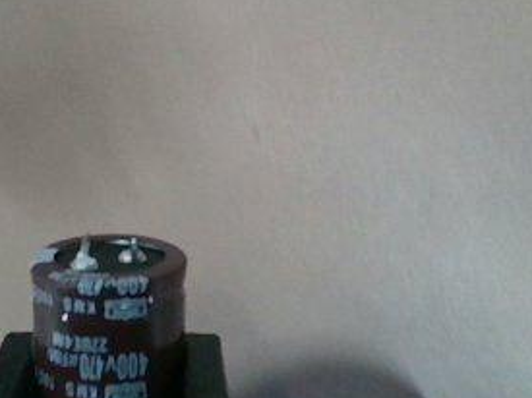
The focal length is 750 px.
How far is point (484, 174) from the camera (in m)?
0.223
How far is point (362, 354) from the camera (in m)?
0.237
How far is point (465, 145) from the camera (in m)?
0.222
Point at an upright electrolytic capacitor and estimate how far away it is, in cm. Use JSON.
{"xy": [109, 387], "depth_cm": 13.3}
